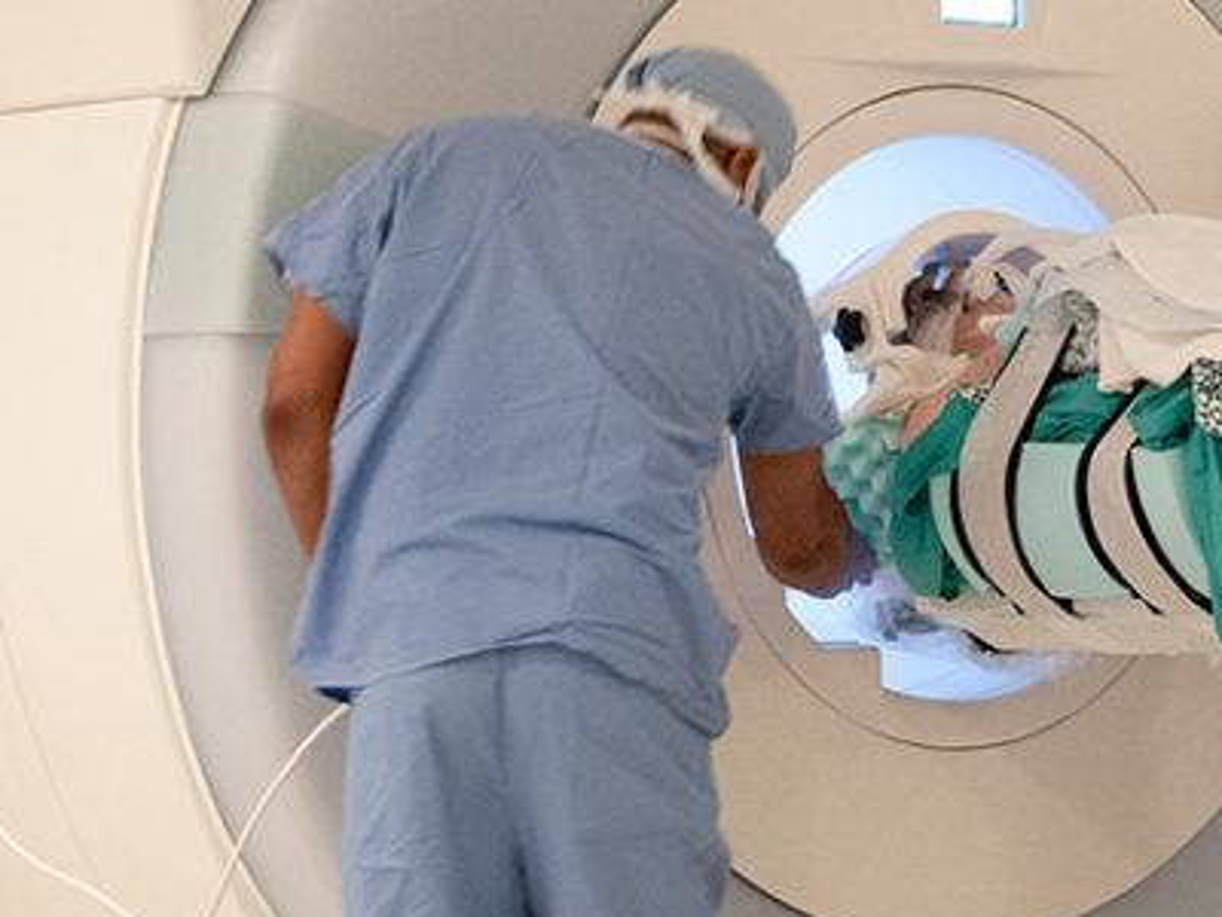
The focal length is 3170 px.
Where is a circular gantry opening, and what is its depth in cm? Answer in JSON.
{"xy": [859, 246], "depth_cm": 414.0}
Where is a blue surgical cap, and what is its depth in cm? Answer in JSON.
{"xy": [728, 96], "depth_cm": 350.4}
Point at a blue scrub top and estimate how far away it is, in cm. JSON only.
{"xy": [542, 401], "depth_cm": 327.1}
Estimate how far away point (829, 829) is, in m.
3.89
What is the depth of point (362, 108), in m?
3.60
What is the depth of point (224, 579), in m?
3.53
